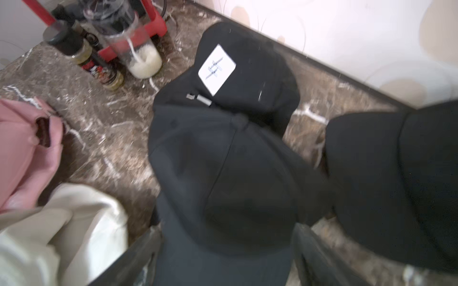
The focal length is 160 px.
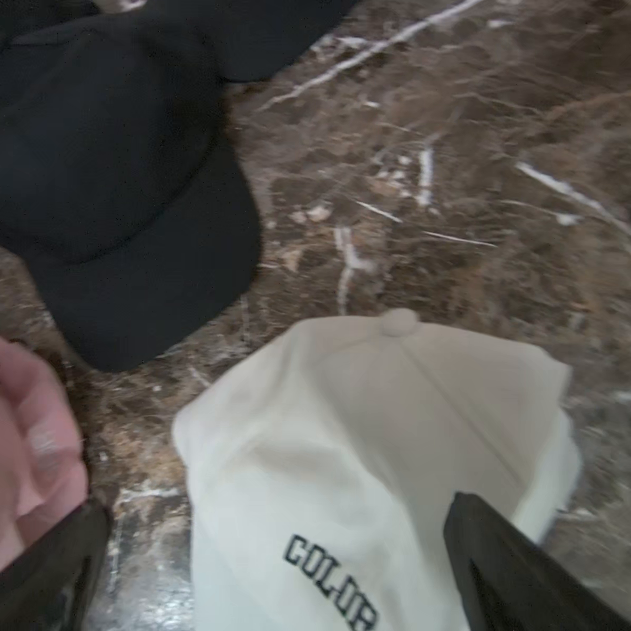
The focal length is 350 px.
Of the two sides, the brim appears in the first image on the right.
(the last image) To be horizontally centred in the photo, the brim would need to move right.
